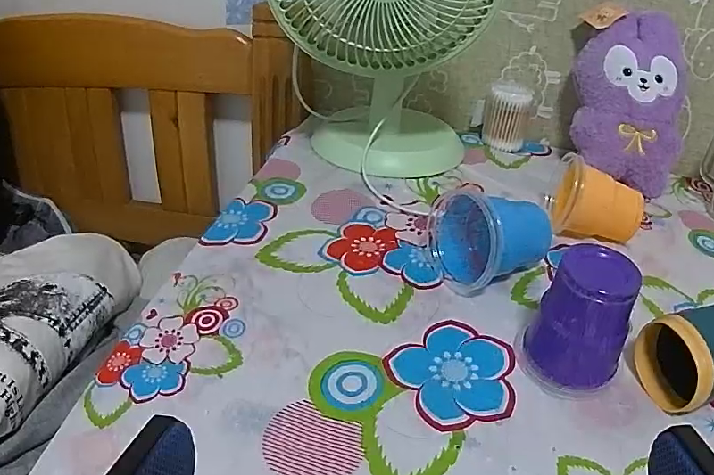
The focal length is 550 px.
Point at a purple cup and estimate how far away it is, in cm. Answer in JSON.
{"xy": [573, 343], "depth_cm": 32.0}
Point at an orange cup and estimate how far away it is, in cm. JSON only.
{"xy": [588, 202], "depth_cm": 47.0}
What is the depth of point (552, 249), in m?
0.486
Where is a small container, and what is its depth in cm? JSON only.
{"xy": [464, 250], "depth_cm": 43.9}
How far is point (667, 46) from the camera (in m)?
0.568
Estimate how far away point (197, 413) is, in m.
0.293
